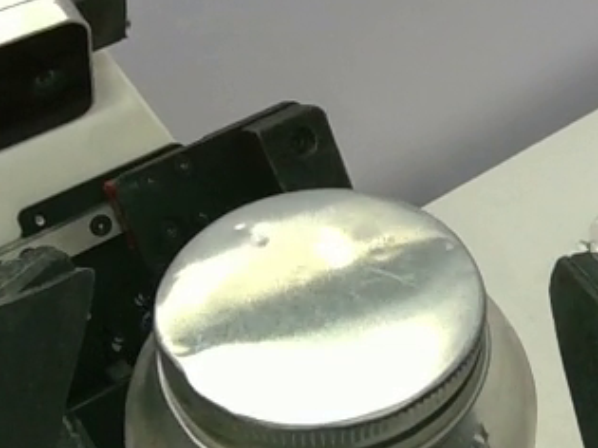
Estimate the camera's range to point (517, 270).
roughly 26.3 inches
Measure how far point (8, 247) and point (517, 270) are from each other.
roughly 20.4 inches
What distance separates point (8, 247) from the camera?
roughly 8.5 inches
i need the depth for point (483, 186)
roughly 30.0 inches
